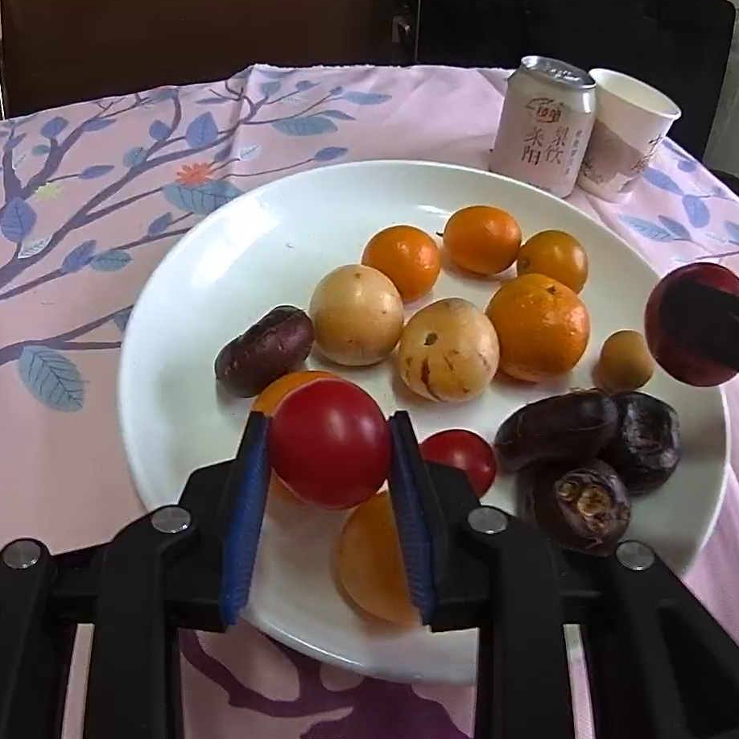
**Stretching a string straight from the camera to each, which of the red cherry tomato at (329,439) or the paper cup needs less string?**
the red cherry tomato

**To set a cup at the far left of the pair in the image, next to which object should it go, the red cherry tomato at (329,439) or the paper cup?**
the red cherry tomato

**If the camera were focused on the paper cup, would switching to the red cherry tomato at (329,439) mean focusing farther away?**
no

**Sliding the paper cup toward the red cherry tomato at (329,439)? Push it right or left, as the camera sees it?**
left

